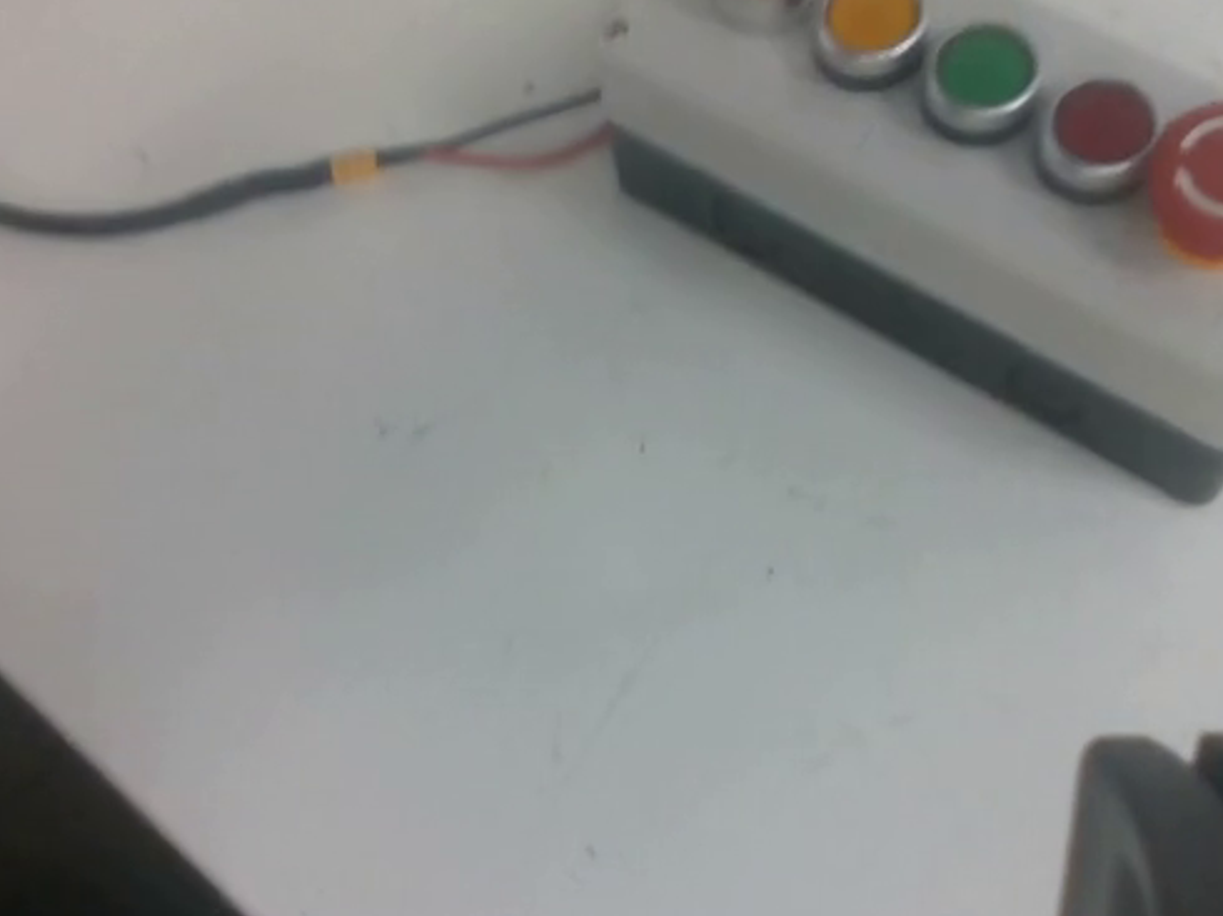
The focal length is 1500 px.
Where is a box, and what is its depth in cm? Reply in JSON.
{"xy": [994, 228], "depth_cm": 37.0}
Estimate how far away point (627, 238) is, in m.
0.460
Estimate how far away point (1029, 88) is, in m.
0.369
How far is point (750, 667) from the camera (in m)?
0.408
